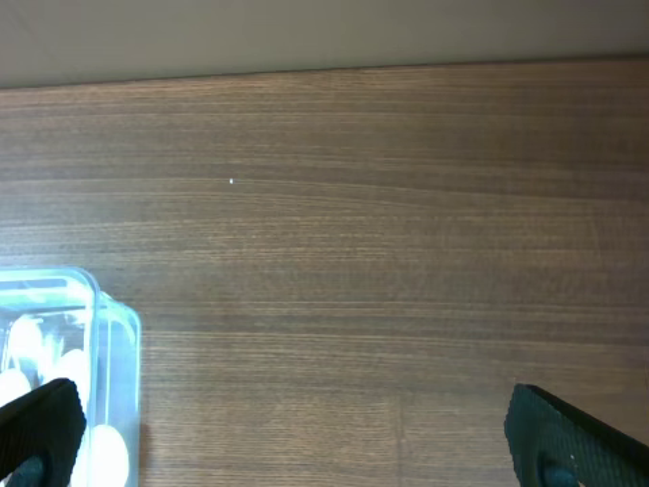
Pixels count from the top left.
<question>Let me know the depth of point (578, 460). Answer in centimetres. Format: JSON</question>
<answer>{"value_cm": 7.5}</answer>
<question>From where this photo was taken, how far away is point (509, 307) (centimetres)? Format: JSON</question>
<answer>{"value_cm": 35.3}</answer>
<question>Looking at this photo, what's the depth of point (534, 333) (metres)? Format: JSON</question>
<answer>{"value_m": 0.349}</answer>
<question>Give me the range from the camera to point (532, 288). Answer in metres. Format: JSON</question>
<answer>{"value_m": 0.358}</answer>
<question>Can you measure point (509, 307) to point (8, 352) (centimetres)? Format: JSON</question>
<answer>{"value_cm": 39.7}</answer>
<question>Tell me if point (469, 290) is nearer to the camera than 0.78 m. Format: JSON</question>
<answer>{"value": true}</answer>
